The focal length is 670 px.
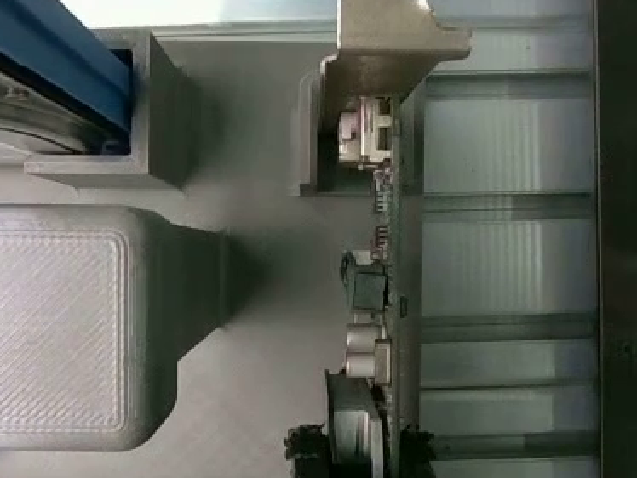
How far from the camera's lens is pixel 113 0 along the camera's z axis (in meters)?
0.221

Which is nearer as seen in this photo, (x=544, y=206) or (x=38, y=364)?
(x=38, y=364)

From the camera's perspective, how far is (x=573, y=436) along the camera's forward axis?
217mm

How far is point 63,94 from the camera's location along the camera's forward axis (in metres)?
0.134

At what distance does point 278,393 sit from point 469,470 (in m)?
0.068

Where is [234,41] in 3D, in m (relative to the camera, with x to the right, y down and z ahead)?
(-0.027, -0.063, 0.216)

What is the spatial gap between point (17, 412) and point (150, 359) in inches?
0.60

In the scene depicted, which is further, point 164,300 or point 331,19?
point 331,19

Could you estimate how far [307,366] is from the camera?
213mm

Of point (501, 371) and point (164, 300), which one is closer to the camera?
point (164, 300)

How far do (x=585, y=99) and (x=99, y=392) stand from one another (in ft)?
0.629

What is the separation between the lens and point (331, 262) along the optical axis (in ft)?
0.702

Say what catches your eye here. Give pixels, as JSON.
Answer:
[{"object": "gpu", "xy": [385, 271]}]

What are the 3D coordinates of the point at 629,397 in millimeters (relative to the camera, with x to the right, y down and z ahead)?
(95, 49, 203)

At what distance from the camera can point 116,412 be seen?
0.241ft

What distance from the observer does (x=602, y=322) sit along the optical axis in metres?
0.205

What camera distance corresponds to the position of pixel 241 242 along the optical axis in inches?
8.42

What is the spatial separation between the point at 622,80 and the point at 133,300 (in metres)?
0.179
